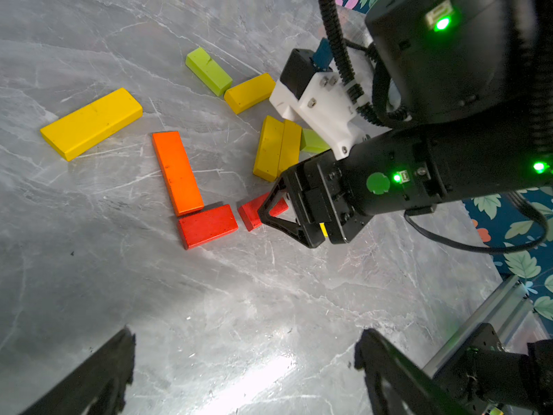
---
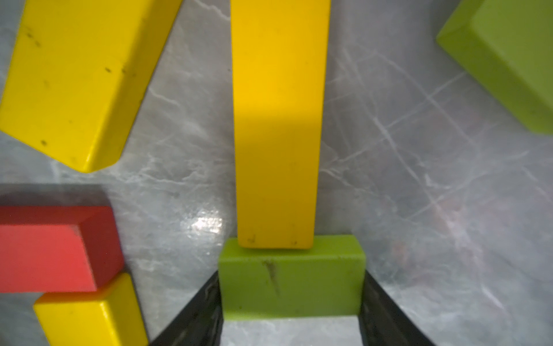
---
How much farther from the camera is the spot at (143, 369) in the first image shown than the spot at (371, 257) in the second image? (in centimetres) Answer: 9.0
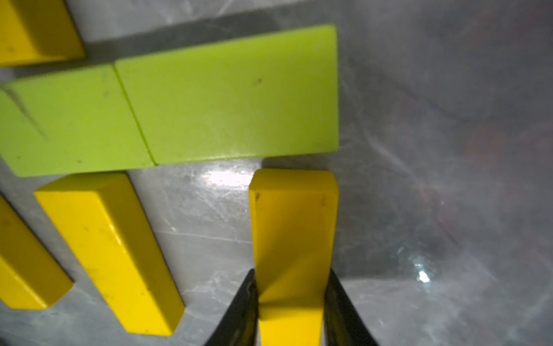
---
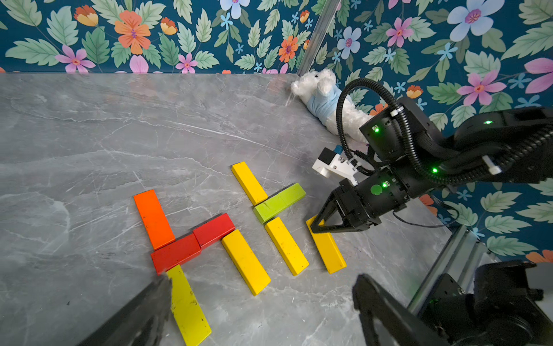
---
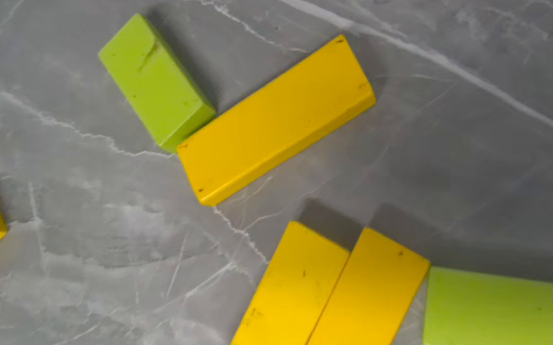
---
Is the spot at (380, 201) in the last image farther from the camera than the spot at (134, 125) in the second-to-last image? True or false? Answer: False.
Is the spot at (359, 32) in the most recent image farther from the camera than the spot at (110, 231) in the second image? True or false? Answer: True.
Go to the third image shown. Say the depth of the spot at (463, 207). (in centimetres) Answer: 7.5
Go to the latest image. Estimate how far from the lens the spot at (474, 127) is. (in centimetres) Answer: 18.5
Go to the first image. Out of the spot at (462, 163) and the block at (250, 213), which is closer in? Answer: spot at (462, 163)
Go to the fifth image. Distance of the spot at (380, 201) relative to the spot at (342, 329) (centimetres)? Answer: 5.5
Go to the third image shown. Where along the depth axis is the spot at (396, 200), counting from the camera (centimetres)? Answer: 7.7
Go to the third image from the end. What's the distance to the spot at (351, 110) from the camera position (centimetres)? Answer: 6.6
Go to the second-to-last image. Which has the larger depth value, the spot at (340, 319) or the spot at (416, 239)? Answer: spot at (416, 239)
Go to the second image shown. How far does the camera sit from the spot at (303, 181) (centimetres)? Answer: 6.7
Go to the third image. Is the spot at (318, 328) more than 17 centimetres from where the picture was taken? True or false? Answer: False.
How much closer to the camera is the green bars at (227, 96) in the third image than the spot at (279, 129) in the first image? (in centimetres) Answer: 28.9
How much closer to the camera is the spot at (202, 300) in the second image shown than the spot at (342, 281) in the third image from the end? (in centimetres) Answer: 2.2
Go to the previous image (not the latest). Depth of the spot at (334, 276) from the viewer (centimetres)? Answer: 34.1
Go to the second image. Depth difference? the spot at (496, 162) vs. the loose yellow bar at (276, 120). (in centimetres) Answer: 2.2
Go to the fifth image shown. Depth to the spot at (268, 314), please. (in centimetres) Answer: 18.0
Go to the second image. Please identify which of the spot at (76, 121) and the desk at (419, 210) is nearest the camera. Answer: spot at (76, 121)
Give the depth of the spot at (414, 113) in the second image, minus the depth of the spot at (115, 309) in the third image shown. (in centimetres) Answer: -2.7
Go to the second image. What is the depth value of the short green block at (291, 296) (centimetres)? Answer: 7.9
